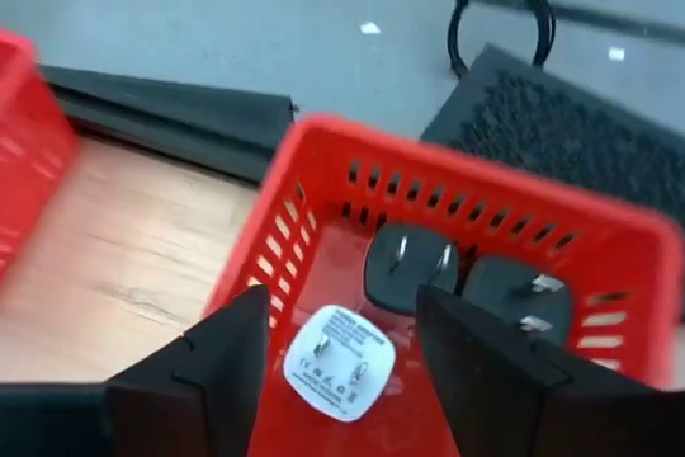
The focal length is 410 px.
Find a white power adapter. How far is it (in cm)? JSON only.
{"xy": [341, 356], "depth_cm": 11.9}
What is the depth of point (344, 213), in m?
0.16
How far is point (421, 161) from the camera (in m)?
0.12
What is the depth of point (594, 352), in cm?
11.4
